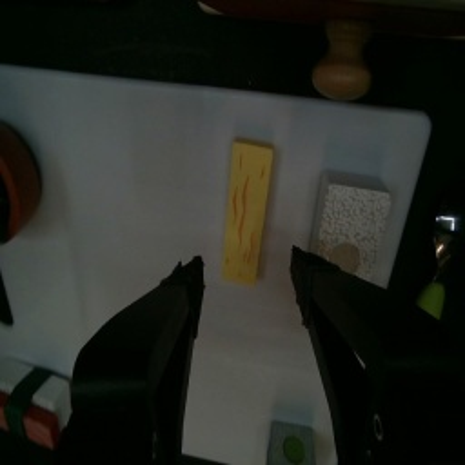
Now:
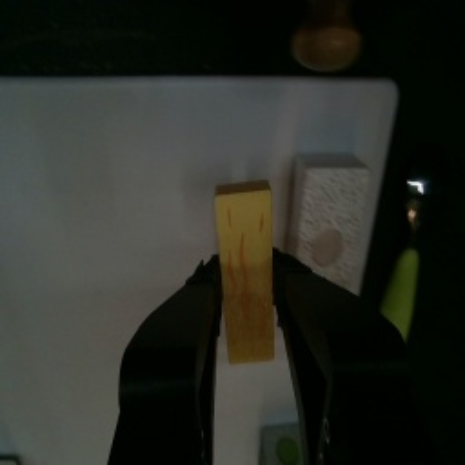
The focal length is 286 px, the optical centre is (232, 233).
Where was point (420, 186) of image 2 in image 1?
[452, 222]
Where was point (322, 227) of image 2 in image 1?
[340, 240]
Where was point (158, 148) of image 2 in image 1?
[204, 146]
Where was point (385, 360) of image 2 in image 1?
on the gripper
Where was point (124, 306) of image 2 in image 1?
[163, 275]
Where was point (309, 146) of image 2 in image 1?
[337, 164]
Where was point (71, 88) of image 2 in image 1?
[142, 88]
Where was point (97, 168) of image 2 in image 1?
[154, 154]
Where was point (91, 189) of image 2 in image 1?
[148, 172]
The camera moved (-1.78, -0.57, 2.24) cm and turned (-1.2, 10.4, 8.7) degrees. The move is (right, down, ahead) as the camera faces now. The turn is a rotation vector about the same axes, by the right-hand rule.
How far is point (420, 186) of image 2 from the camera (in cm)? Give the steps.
Same point in image 1: (452, 222)
Lens distortion: small, but non-square pixels can throw off triangulation
Estimated depth ≈ 17.9 cm
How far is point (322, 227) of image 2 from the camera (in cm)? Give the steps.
Same point in image 1: (340, 240)
Lens distortion: small
Corrected for the turn = (340, 240) rotated by (1.2, -10.4, -8.7) degrees = (283, 222)
Shift in x = 283 − 322 = -39 px
Pixels from centre = 283 − 232 = 51 px
Depth = (focal length × move right − pixels from centre × move ahead) ÷ shift = (286 × (-1.78) − 51 × 2.24) ÷ (-39) = (-509.08 − 114.24) ÷ (-39) = -623.32 ÷ (-39) = 16.0 cm
